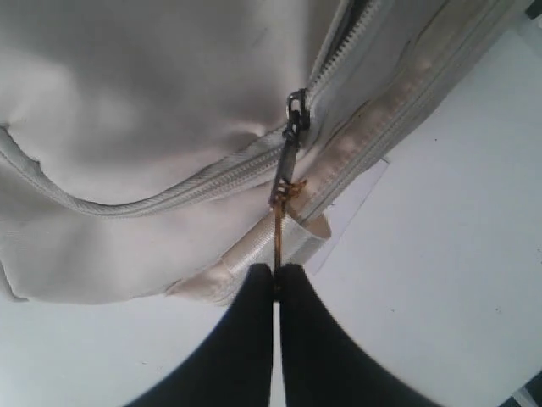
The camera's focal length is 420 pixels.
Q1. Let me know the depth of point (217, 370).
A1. ~69 millimetres

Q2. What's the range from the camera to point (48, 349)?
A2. ~378 millimetres

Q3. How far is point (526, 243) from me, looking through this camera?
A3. ~323 millimetres

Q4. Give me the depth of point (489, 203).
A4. ~322 millimetres

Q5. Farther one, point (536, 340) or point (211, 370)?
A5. Point (536, 340)

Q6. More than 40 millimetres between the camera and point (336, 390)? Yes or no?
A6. Yes

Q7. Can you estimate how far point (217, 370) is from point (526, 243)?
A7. ~327 millimetres

